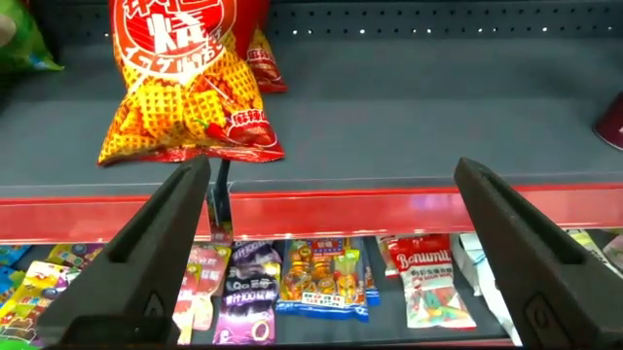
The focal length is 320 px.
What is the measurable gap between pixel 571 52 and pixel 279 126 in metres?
0.44

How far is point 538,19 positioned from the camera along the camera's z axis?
18.25 inches

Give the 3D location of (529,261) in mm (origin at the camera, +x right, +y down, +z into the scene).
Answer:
(58, 21, 83)

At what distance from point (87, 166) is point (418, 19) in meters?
0.45

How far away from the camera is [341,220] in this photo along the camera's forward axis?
26.1 centimetres

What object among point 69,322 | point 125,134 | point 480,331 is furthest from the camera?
point 480,331

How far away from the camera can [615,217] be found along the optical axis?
0.28 metres

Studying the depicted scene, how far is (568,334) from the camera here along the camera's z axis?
2.76 inches

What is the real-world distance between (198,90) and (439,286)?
59.1 cm

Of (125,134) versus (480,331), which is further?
(480,331)

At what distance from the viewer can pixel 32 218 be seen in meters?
0.26

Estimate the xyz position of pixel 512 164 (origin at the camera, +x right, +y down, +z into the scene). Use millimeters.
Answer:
(179, -13, 278)

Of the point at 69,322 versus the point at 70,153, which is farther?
the point at 70,153

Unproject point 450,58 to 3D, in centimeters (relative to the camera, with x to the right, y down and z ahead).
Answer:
(18.8, -16.2, 42.3)

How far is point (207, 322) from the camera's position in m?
0.58

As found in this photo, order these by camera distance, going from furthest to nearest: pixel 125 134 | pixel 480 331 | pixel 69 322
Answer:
pixel 480 331 > pixel 125 134 > pixel 69 322

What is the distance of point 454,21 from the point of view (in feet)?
1.50

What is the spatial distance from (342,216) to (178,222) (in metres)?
0.18

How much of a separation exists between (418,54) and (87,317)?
45.8cm

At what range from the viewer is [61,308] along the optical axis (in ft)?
0.21

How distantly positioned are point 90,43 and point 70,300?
0.53 m

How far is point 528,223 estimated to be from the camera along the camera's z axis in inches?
3.67

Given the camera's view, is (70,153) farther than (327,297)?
No
